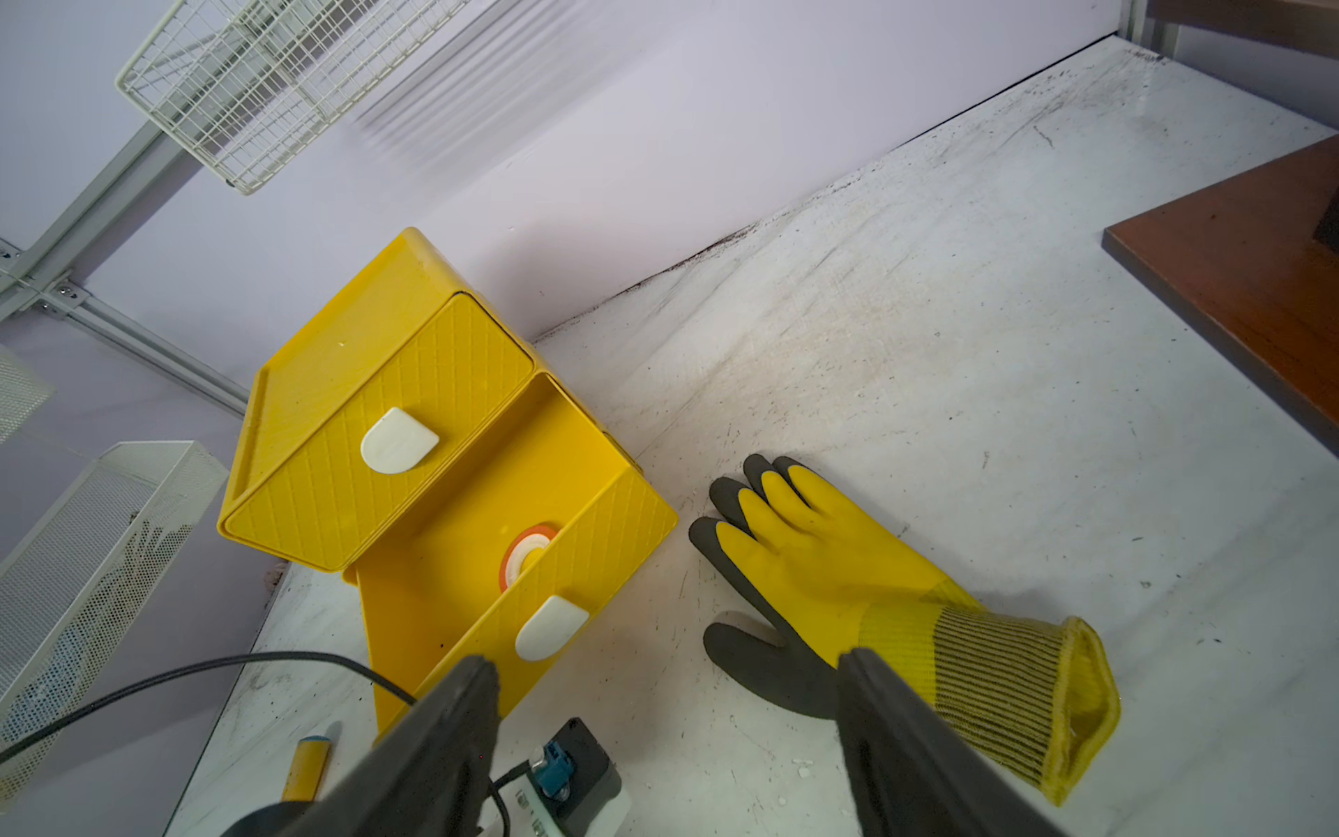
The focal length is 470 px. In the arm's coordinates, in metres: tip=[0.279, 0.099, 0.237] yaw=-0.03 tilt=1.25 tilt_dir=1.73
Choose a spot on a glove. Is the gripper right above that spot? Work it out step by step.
Glove: at (833, 573)
Going straight down, the gripper lands at: (878, 792)
Error right in the image ≈ 0.007 m (measured parallel to the ground, though from here the point appears left of the landing spot)
Error up in the image ≈ 0.096 m
Image right, in the arm's axes = (cos(yaw), sin(yaw)) = (cos(-0.03), sin(-0.03)) = (1.000, -0.030)
Image up, in the arm's axes = (-sin(yaw), cos(yaw)) = (0.030, 1.000)
Move = error right × image right + error up × image up = 0.007 × (1.000, -0.030) + 0.096 × (0.030, 1.000) = (0.010, 0.096) m
Target = tip + move = (0.279, 0.099) + (0.010, 0.096) = (0.289, 0.195) m
Length of the move = √(0.010² + 0.096²) = 0.097 m
Lined up (within 0.02 m)? 0.097 ≥ 0.02, so no
